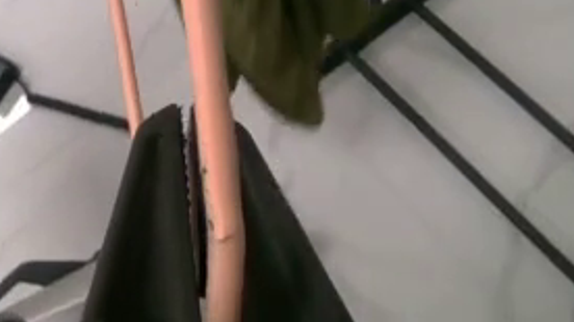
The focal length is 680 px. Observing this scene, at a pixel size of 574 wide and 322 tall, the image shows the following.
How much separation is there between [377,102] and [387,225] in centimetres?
21.3

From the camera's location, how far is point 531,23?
1.23m

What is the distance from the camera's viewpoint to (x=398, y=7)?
1.25 metres

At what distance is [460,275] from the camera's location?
3.649 feet

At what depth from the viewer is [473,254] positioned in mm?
1121

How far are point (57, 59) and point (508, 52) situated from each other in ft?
2.65

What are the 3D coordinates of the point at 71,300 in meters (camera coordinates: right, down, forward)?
(-0.277, 0.182, 0.843)

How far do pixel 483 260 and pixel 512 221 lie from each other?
0.247 ft

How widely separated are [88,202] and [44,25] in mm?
396

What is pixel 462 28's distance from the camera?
1.24 meters

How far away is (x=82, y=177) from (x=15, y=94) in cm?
23.4

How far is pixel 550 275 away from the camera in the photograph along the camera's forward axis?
110.3 cm

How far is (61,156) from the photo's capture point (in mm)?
1202

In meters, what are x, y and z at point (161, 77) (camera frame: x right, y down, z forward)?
(-0.234, -0.155, 1.243)

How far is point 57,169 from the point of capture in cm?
119.6

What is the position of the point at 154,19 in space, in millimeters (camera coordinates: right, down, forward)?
(-255, -274, 1288)

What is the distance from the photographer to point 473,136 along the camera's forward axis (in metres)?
1.18
